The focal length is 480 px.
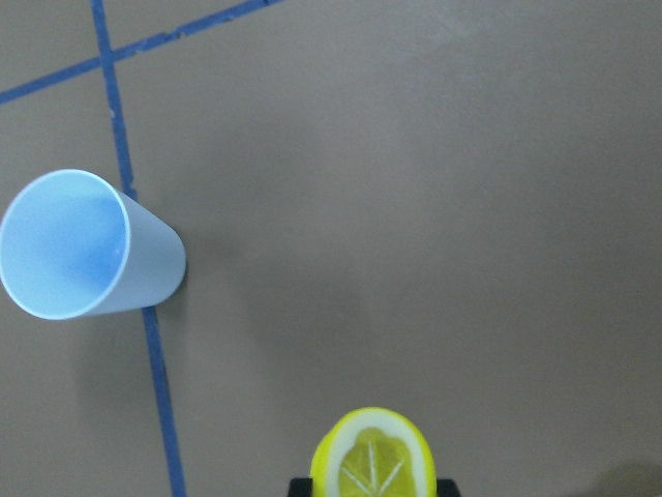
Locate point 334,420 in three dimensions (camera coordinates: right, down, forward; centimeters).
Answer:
(0.1, 10.4, 28.6)

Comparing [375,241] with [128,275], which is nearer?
[128,275]

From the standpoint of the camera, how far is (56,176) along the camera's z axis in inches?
9.99

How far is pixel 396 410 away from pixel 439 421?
25 millimetres

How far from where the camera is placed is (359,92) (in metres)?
0.32

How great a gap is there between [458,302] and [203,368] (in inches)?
6.50

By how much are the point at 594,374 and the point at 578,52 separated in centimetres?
19.3

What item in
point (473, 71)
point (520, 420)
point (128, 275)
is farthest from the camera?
point (473, 71)

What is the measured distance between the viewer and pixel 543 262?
11.00 inches

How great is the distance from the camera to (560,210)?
0.28 meters

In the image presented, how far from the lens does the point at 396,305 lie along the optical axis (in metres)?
0.29

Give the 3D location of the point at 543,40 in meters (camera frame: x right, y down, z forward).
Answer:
(0.133, -0.129, 0.300)

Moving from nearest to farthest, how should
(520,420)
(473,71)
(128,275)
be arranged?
(128,275) → (520,420) → (473,71)

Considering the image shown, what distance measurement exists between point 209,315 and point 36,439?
0.476 feet

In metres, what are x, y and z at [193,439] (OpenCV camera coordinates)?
(-0.087, 0.121, 0.299)

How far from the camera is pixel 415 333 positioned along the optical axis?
286 millimetres

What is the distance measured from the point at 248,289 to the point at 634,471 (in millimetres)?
241

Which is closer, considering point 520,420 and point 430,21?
point 520,420

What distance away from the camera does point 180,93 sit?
341 mm

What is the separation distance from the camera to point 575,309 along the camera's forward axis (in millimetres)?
272

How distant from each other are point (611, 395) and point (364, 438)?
186mm

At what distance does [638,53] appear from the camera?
0.29 m

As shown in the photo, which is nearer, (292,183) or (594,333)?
(594,333)
